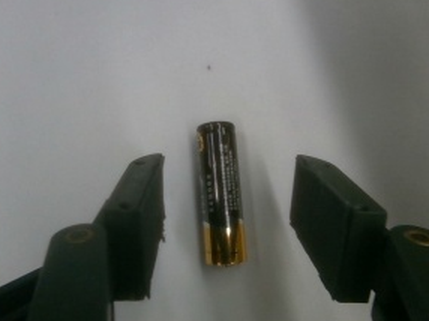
<question>How wide must the gripper open to fit around the battery at (222, 194), in cm? Leave out the unit.</question>
<answer>1.4</answer>
<question>Please estimate the real-world length of the battery at (222, 194), taking its longest visible dimension. (Unit: cm) Leave out the unit.</question>
<answer>4.9</answer>
<question>From this vantage point, how far off is the battery at (222, 194), in cm? Leave out the unit.</question>
<answer>11.0</answer>
